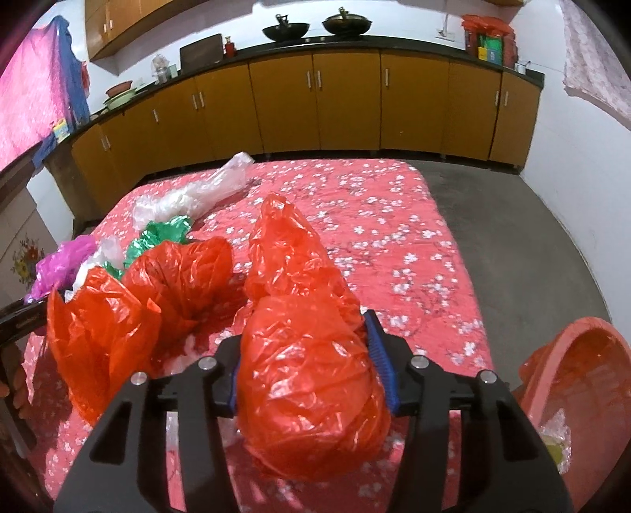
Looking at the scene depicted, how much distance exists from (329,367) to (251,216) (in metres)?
0.213

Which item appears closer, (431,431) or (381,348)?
(431,431)

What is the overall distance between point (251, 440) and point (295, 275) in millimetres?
72

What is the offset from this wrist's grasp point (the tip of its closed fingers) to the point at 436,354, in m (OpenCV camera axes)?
(0.078, 0.026, 0.004)

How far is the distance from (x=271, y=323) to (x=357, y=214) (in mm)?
179

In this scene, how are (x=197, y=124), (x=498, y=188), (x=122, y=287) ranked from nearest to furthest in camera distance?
(x=122, y=287)
(x=498, y=188)
(x=197, y=124)

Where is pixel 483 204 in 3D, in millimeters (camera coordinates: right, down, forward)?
(907, -282, 1050)

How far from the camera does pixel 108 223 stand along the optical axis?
0.310 metres

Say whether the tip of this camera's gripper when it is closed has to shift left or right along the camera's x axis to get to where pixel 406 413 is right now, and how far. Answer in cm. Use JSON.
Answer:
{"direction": "right", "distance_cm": 2.8}

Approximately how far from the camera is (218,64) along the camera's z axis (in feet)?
3.407

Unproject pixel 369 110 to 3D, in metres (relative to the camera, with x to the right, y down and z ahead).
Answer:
(0.323, -0.863, 1.212)

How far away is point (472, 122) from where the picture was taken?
1.109m

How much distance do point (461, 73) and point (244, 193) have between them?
4.895 feet

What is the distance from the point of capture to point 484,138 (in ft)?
3.799

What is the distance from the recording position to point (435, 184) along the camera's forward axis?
3.910ft

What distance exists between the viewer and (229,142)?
144.6 centimetres

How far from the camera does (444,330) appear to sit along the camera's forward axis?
144 millimetres

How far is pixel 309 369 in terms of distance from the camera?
0.072m

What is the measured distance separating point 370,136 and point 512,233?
994 mm

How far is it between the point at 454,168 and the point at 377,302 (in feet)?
5.135

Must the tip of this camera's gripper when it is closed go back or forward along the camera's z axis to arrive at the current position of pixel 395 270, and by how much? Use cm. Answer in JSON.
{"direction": "forward", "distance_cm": 5.6}

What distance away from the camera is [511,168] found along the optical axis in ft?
4.282

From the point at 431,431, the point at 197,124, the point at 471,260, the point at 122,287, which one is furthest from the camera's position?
the point at 197,124

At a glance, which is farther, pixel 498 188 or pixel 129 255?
pixel 498 188

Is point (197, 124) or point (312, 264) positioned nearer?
point (312, 264)

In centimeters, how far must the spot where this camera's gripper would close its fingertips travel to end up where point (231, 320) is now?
7.4

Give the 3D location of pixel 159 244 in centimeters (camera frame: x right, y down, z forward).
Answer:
(-10.8, -0.9, 14.5)
